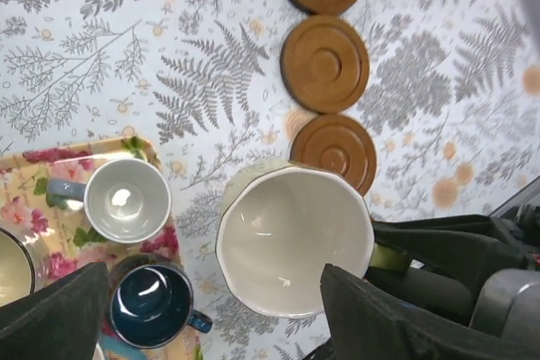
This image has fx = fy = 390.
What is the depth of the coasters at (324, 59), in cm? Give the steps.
True size ≈ 10.7 cm
Endpoints: (324, 16), (324, 113)
Size in the image = 113 - 16 = 97 px
Depth = focal length × true size / size in the image = 390 × 10.7 / 97 = 43.0 cm
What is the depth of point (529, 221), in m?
0.20
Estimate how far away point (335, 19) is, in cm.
43.8
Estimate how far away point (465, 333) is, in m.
0.08
